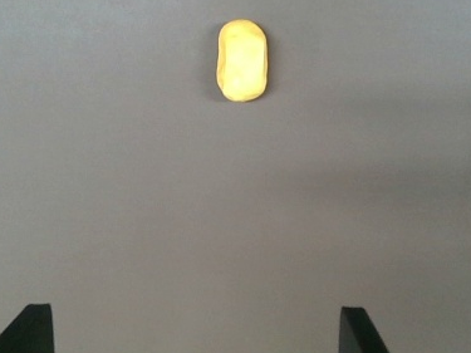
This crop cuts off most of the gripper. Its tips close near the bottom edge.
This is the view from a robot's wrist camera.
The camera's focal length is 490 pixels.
Question: Tell the distance of the fingers tips to the potato.
Options: 10.9 cm | 40.9 cm | 21.1 cm
Answer: 40.9 cm

